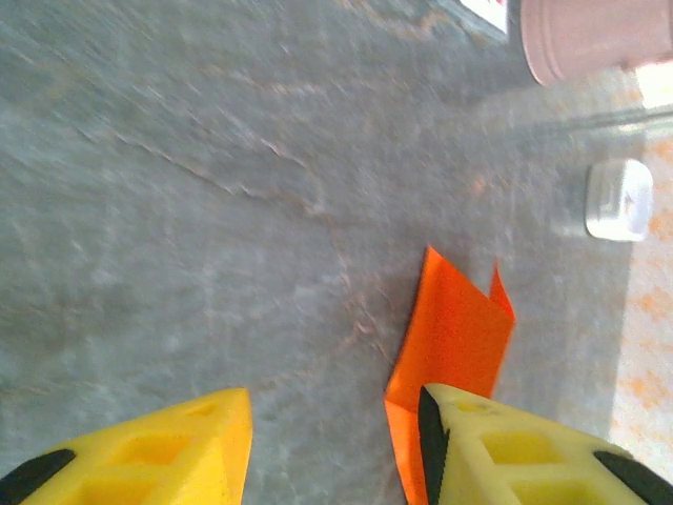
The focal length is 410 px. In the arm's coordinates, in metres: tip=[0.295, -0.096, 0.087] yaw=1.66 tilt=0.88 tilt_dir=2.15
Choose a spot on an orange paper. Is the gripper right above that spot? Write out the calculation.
Orange paper: at (461, 328)
Where the gripper would land: (180, 341)
Offset right in the image ≈ 0.158 m
Offset up in the image ≈ -0.022 m (measured in the arm's xy plane; from this camera angle, the point appears above the landing spot)
Image right, in the arm's axes = (cos(yaw), sin(yaw)) = (cos(1.66), sin(1.66)) = (-0.089, 0.996)
Image up, in the arm's axes = (-sin(yaw), cos(yaw)) = (-0.996, -0.089)
Move = offset right × image right + offset up × image up = 0.158 × (-0.089, 0.996) + (-0.022) × (-0.996, -0.089) = (0.008, 0.159) m
Target = tip + move = (0.295, -0.096) + (0.008, 0.159) = (0.303, 0.063) m
Distance to move = √(0.008² + 0.159²) = 0.159 m
Lined up (within 0.02 m)? 0.159 ≥ 0.02, so no
